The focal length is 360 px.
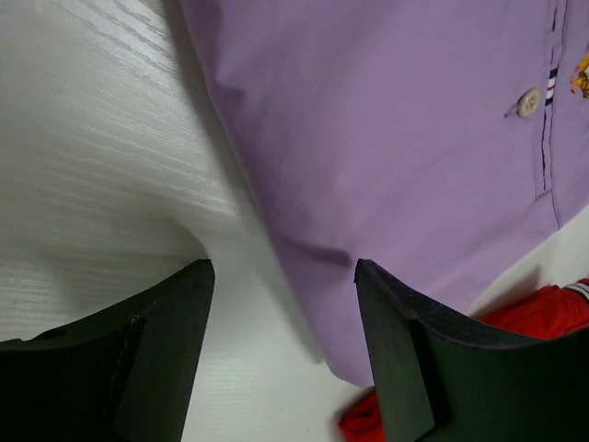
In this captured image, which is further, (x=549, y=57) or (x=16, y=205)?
(x=549, y=57)

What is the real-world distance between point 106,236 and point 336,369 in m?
0.135

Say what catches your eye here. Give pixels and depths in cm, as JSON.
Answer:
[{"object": "purple shirt", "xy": [386, 138], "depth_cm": 14.4}]

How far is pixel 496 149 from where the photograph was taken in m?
0.190

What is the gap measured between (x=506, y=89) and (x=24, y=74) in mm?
197

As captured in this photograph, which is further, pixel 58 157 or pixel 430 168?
pixel 430 168

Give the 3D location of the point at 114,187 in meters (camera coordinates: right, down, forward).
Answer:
(-0.062, -0.013, 0.121)

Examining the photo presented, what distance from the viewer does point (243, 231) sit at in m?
0.155

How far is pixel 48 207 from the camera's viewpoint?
11.3cm

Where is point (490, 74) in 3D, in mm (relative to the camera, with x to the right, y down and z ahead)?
(89, -70, 164)

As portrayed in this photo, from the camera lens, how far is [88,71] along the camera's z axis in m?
0.105

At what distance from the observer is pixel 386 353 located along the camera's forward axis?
0.101m

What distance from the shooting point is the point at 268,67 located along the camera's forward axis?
0.108 meters

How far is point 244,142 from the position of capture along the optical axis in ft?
0.395

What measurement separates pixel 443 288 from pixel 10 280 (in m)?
0.197

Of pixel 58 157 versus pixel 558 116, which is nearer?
pixel 58 157

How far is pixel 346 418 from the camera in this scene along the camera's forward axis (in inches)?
9.85

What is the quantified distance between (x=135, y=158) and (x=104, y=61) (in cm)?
3.0
